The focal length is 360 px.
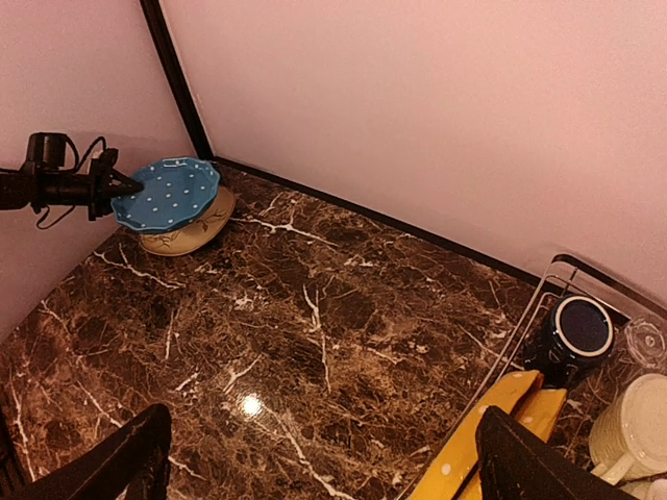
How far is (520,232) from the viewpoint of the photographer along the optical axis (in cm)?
45.6

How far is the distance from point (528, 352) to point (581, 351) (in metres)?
0.079

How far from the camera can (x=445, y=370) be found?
15.77 inches

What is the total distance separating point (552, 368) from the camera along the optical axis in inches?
11.67

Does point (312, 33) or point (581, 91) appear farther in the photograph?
point (312, 33)

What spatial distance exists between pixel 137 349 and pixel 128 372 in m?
0.040

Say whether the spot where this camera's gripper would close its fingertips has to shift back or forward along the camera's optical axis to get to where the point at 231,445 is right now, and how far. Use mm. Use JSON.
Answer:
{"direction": "forward", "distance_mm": 280}

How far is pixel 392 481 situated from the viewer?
32.2cm

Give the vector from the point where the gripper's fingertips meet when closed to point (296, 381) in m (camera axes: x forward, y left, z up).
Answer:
(0.328, 0.034, -0.110)

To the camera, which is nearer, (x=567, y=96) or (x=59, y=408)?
(x=567, y=96)

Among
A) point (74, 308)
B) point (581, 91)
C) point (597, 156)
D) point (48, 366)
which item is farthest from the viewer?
point (74, 308)

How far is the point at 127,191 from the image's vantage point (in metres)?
0.561

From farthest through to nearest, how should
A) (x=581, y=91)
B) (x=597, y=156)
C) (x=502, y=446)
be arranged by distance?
(x=597, y=156), (x=581, y=91), (x=502, y=446)

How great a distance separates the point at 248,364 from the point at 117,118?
1.939 feet

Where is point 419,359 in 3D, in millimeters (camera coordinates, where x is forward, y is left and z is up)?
(417, -119, -135)

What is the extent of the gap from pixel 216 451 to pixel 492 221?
48.2 centimetres

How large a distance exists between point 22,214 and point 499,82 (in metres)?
0.826

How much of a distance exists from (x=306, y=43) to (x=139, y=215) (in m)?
0.383

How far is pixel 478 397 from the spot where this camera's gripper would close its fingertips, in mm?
351

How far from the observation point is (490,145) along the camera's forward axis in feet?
1.321

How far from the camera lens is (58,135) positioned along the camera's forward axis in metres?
0.469

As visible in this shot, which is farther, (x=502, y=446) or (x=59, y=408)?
(x=59, y=408)

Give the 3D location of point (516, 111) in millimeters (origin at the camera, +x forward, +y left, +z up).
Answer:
(350, -223, 160)

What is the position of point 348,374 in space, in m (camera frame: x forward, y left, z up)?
(0.419, -0.031, -0.151)

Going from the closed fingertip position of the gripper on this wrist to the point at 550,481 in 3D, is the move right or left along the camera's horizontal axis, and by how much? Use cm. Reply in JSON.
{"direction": "right", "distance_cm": 4.8}

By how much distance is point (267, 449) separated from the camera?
0.366 meters

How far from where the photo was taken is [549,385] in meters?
0.305
